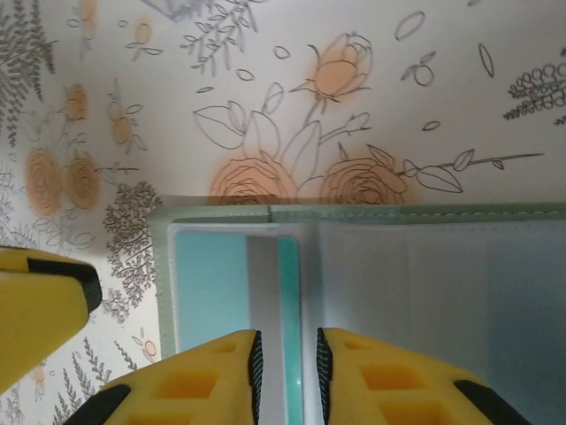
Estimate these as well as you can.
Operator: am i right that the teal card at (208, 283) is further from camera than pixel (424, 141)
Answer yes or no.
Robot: Yes.
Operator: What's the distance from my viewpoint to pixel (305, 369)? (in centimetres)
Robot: 11.5 centimetres.
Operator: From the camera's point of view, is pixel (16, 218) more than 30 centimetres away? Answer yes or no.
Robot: No.
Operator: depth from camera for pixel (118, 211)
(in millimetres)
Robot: 164 millimetres.
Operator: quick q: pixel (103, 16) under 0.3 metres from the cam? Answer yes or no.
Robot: Yes.
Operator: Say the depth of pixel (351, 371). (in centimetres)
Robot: 6.6 centimetres.
